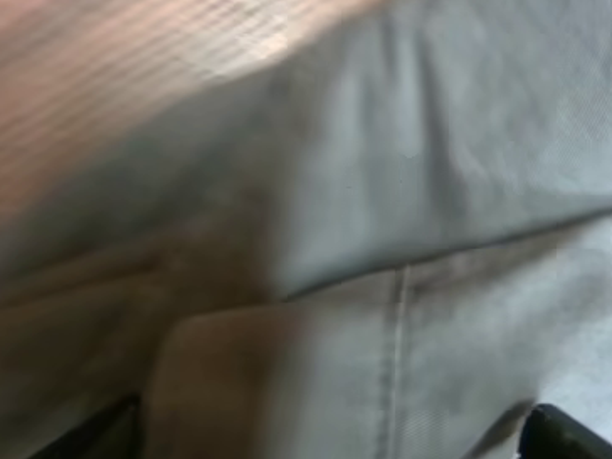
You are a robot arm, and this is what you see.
1. Which way and how far, on each of its three axes, should the hand travel to reach the grey garment near (518, 205) in cm?
5.0 cm to the right, 1.1 cm up and 6.9 cm forward
